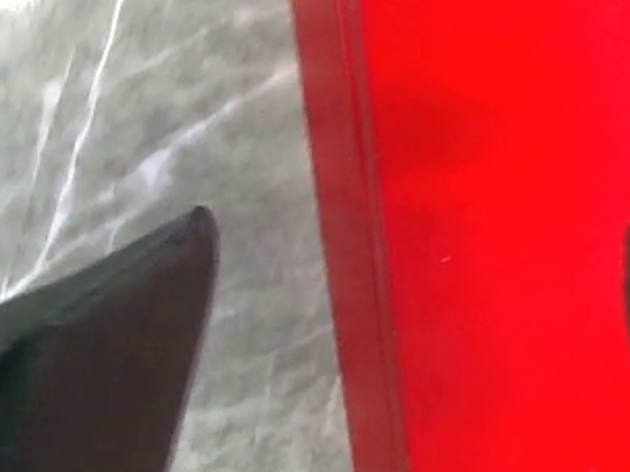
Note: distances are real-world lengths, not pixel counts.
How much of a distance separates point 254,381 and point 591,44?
7.29 inches

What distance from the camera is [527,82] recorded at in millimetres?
269

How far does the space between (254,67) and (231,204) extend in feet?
0.175

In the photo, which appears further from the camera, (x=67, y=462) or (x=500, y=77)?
(x=500, y=77)

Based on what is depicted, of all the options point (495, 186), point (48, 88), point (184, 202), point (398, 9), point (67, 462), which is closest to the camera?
point (67, 462)

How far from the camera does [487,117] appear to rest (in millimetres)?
267

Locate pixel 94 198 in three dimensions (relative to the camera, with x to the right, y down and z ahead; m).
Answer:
(-0.077, -0.014, 0.307)

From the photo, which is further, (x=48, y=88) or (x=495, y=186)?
(x=48, y=88)

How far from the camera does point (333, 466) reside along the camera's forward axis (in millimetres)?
359

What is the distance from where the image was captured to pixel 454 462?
0.961 feet

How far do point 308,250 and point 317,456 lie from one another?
8.8 centimetres

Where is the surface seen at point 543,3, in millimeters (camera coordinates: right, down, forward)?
(78, -79, 264)

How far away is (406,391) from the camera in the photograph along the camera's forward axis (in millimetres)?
281

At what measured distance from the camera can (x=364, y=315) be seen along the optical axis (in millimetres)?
298

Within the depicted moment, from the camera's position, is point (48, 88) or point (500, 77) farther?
point (48, 88)

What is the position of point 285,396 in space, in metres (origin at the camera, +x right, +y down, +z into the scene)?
(-0.010, 0.064, 0.345)

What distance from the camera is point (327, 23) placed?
10.71 inches

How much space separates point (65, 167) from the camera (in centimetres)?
30.2

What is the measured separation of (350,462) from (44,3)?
21.9 centimetres

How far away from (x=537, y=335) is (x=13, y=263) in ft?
0.609

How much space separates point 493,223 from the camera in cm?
27.7

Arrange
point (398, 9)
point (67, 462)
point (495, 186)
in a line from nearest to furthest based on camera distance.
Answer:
point (67, 462), point (398, 9), point (495, 186)

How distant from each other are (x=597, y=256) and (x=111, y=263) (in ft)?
0.709
